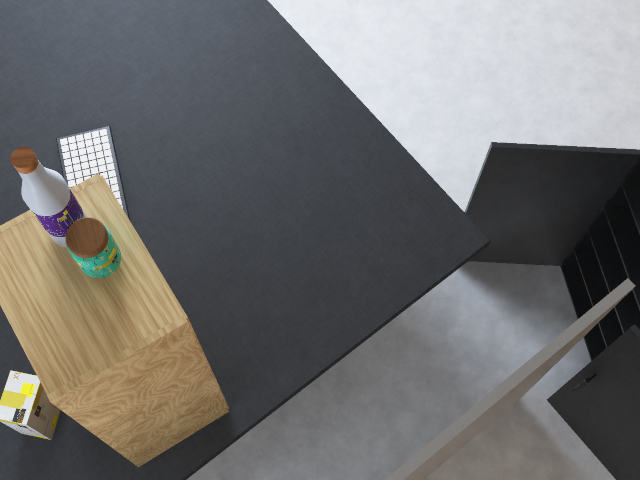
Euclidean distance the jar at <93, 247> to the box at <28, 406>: 64 cm
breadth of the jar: 6 cm
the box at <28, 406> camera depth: 170 cm
